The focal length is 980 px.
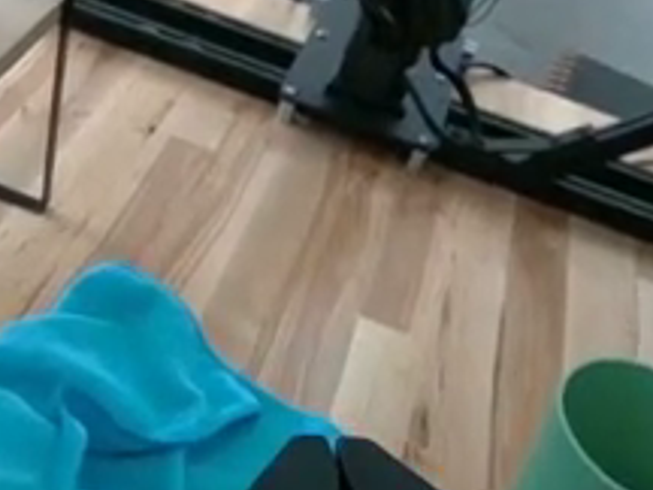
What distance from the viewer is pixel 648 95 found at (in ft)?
9.709

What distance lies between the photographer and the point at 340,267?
0.640 metres

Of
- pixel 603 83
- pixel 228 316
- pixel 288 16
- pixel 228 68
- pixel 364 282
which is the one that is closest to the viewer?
pixel 228 316

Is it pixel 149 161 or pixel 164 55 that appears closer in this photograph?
pixel 149 161

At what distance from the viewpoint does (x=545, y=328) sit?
2.152ft

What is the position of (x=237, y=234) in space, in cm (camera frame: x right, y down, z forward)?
(-5.9, -0.6, 63.6)

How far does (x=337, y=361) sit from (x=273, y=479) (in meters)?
0.486

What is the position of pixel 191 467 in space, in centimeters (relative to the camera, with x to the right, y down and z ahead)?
(-6.6, 10.8, 46.5)

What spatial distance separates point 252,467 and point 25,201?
0.233m

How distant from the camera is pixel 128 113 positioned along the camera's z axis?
70.4 centimetres

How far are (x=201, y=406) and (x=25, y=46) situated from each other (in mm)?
197

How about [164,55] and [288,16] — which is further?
[288,16]

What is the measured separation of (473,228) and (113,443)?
35.8 centimetres

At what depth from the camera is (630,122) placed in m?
0.744

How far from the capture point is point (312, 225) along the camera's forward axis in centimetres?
66.6

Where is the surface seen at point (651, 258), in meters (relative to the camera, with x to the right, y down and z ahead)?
(0.244, 0.012, 0.760)

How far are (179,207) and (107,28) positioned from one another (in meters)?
0.208

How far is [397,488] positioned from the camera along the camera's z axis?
9.0cm

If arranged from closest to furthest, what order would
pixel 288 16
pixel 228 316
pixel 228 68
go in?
pixel 228 316 < pixel 228 68 < pixel 288 16

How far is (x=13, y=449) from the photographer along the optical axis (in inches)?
16.03

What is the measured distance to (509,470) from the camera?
548 mm

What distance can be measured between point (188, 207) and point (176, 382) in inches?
6.88
